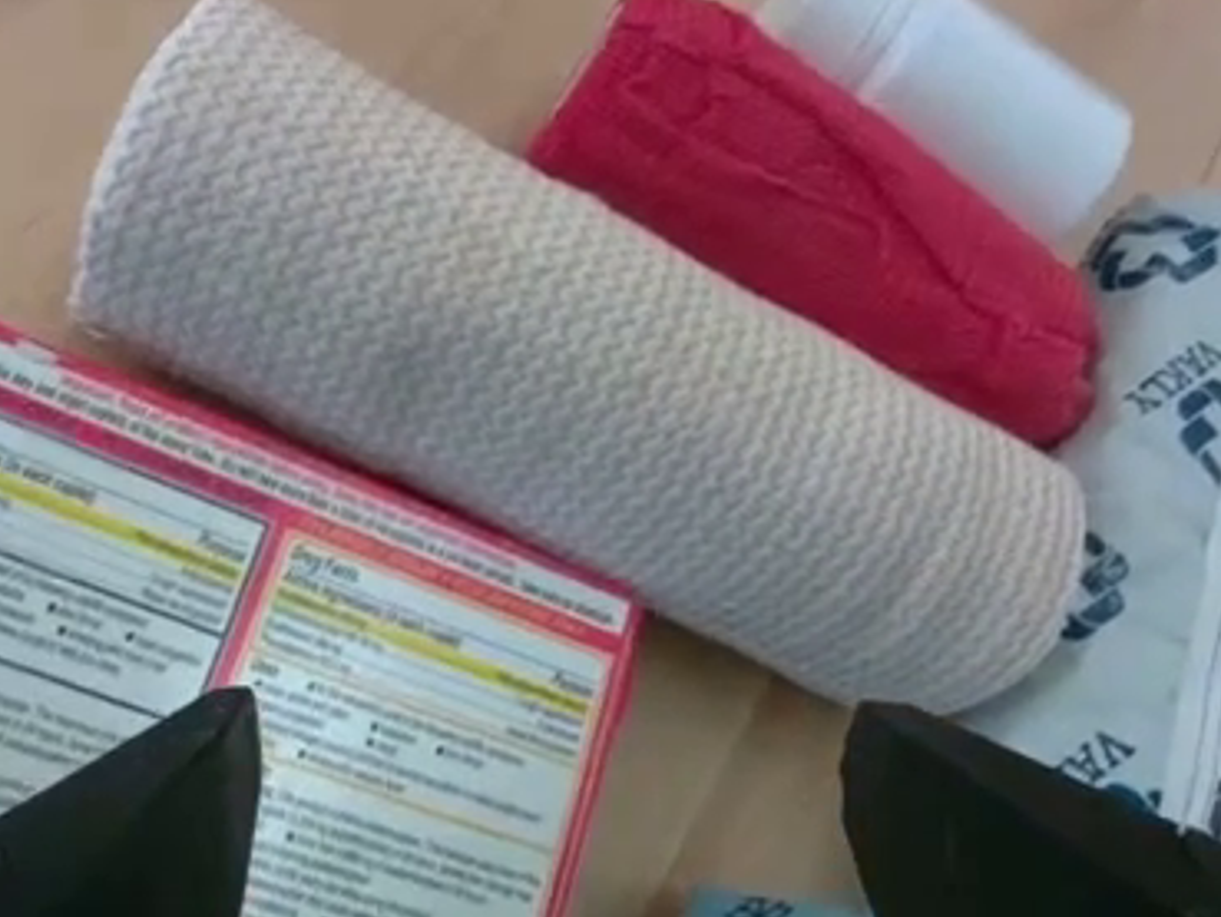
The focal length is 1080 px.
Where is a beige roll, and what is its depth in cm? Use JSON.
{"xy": [584, 441], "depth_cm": 15.4}
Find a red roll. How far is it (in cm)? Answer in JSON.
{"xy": [825, 190], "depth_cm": 19.2}
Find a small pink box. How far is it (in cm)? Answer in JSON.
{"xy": [104, 660], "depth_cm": 14.3}
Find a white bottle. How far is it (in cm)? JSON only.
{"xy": [961, 64], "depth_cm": 20.7}
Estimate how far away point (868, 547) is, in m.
0.161
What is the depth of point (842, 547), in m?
0.160
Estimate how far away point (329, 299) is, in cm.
14.3
